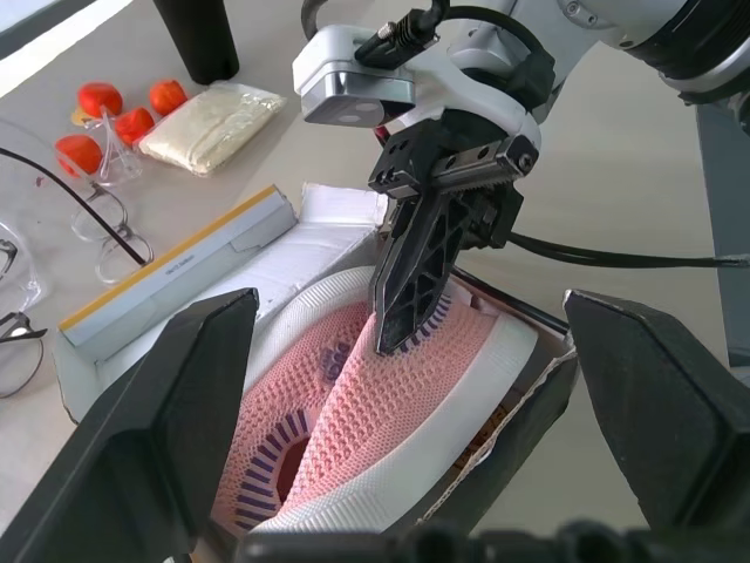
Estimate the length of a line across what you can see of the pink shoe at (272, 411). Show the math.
Actual span ≈ 13.2 cm
Opposite edges: (221, 525), (334, 275)
Span in the image = √((334 - 221)² + (525 - 275)²) = 274 px
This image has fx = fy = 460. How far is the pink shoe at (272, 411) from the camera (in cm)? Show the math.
Distance = focal length × actual span / span in the image = 460 × 13.2 / 274 = 22.2 cm
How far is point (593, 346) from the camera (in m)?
0.09
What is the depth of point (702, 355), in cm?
6.9
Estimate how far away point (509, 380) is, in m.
0.22
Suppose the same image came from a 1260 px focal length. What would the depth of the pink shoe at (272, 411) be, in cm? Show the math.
Distance = focal length × actual span / span in the image = 1260 × 13.2 / 274 = 60.7 cm
